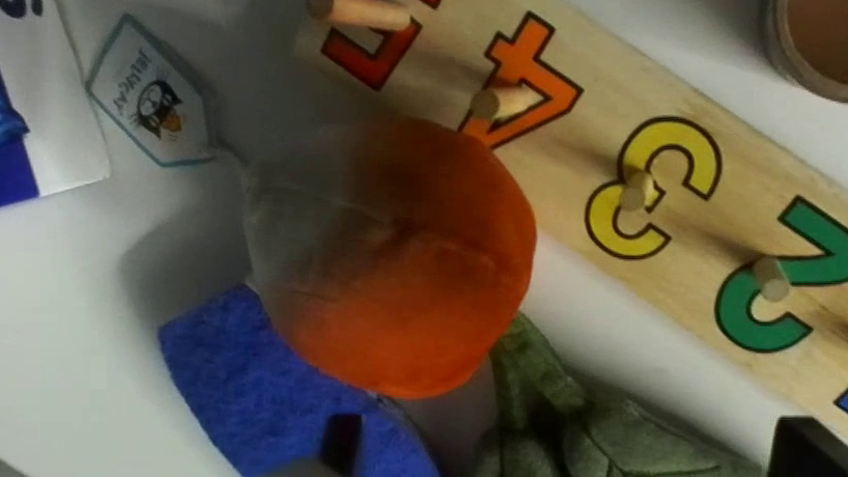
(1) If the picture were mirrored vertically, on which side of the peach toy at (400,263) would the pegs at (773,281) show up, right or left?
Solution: right
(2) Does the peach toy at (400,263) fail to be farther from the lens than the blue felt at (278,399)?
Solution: yes
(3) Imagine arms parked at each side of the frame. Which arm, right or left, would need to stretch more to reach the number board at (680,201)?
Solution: left
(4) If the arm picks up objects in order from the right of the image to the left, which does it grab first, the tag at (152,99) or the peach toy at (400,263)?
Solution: the peach toy
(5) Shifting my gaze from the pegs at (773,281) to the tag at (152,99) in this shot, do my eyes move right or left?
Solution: left
